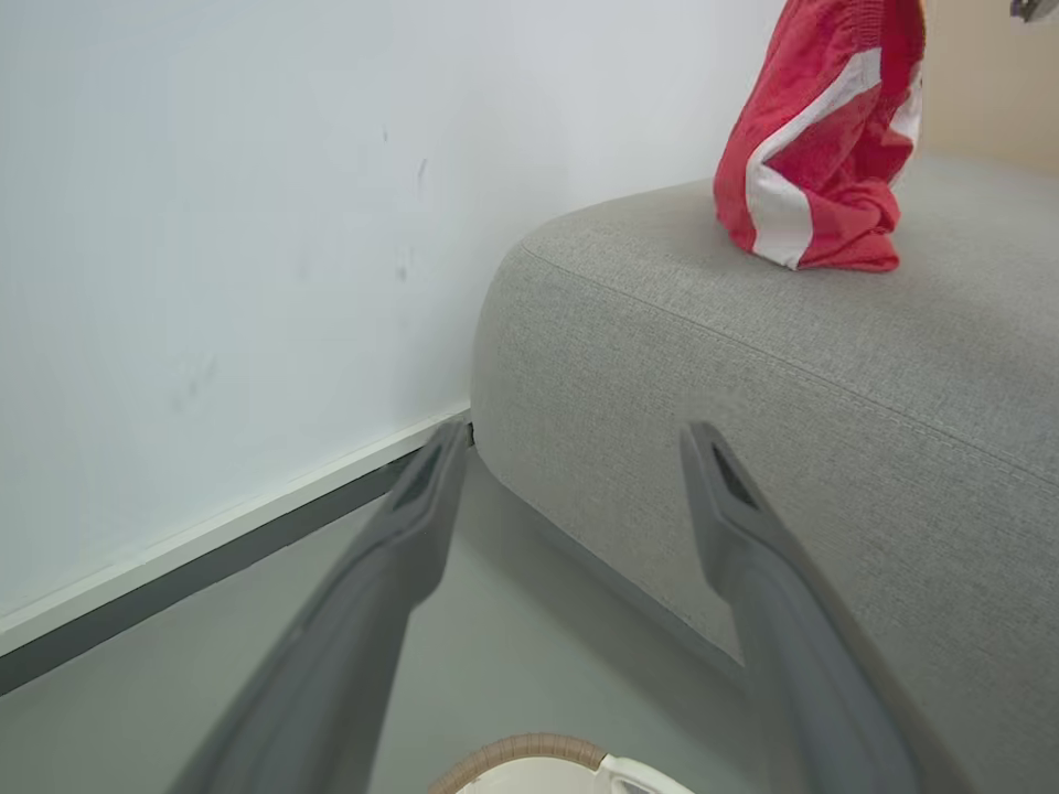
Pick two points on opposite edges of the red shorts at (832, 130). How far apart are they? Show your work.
True span ~ 11.7 cm
Endpoints: (740, 116), (915, 143)
Span in pixels = sqrt((915 - 740)**2 + (143 - 116)**2) = 177 px
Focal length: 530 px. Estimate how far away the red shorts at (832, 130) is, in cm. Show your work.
Depth = focal length * true span / span in pixels = 530 * 11.7 / 177 = 35.0 cm
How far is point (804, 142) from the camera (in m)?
0.330
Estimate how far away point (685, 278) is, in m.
0.364
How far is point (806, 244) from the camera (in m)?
0.339
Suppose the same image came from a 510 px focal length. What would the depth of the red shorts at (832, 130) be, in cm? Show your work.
Depth = focal length * true span / span in pixels = 510 * 11.7 / 177 = 33.7 cm
